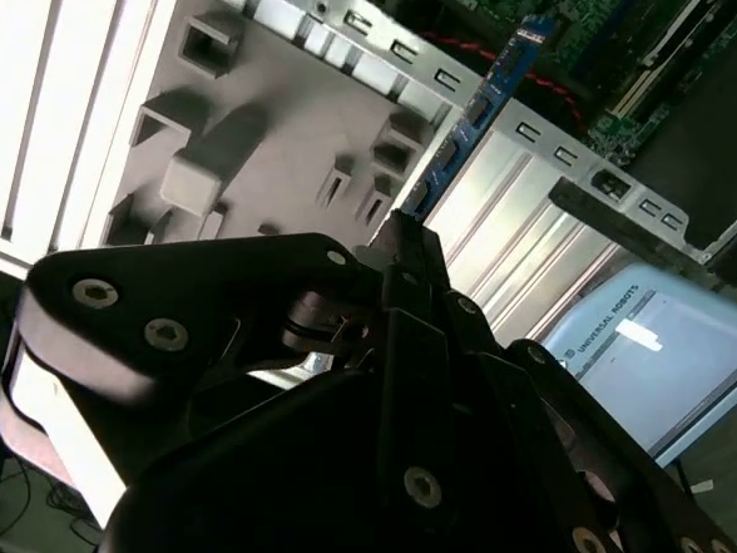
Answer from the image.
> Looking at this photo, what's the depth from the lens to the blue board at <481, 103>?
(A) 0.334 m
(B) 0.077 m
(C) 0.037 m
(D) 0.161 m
D
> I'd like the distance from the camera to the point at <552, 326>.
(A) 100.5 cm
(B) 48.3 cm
B
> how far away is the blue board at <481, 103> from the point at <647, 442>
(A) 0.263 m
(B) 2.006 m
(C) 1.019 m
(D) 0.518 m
D
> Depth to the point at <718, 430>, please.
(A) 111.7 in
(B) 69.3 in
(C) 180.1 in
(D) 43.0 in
B
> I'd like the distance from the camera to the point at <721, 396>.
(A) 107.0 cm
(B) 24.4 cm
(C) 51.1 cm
C
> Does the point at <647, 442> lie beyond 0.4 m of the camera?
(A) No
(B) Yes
B
